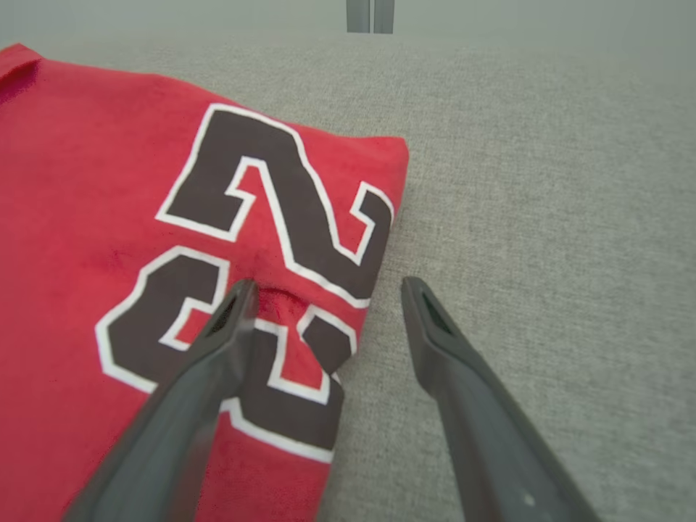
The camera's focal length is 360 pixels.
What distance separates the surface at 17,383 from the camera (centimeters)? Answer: It's roughly 8.2 cm from the lens.
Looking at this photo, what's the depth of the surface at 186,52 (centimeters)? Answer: That's 27.7 cm.
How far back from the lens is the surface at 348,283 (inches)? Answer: I'd say 4.1 in.
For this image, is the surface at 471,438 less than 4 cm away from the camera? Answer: no
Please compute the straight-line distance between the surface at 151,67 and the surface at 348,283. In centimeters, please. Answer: 26.6 cm or so.
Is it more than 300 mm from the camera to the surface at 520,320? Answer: no
